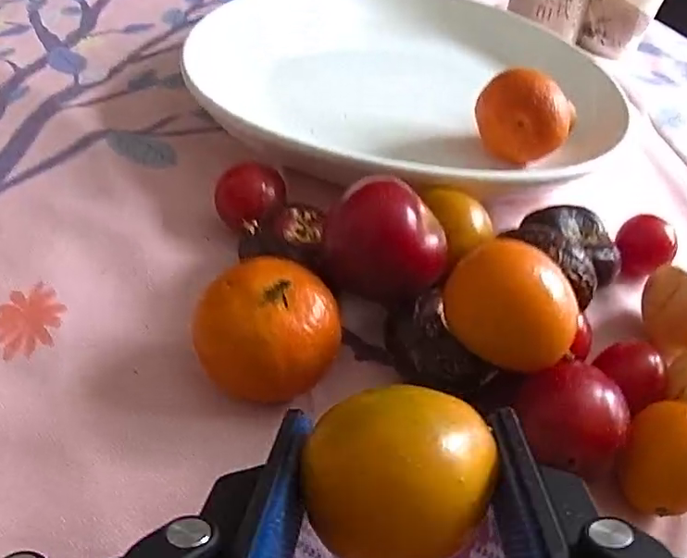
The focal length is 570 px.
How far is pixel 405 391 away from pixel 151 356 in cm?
11.4

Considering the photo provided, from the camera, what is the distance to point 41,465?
156mm

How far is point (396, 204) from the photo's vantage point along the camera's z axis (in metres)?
0.18

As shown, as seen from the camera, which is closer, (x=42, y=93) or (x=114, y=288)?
(x=114, y=288)

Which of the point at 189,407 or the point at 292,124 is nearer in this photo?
the point at 189,407

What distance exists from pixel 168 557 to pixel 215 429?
4.11 inches

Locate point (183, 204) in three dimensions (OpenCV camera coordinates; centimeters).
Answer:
(-7.1, -3.2, 24.3)

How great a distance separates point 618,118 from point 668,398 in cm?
17.9

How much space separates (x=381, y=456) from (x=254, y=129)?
16.9 cm

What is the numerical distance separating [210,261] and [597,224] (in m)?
0.17

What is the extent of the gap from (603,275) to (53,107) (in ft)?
1.00

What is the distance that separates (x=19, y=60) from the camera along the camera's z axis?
0.34 metres

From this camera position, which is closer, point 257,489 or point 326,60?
point 257,489

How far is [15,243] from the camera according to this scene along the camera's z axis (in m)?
0.22

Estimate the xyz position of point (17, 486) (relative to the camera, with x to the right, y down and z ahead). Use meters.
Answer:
(-0.104, 0.064, 0.150)

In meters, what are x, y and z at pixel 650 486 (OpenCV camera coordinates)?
(0.092, 0.063, 0.147)

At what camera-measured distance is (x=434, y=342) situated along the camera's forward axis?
0.583 ft

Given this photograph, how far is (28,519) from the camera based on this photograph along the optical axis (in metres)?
0.14

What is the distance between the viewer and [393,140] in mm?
288

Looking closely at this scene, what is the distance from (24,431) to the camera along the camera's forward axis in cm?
16.3

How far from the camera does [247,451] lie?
0.554 feet

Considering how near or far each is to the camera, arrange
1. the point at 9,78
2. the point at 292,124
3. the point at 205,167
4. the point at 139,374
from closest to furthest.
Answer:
the point at 139,374
the point at 205,167
the point at 292,124
the point at 9,78

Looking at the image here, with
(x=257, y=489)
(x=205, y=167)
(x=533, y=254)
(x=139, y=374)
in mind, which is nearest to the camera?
(x=257, y=489)
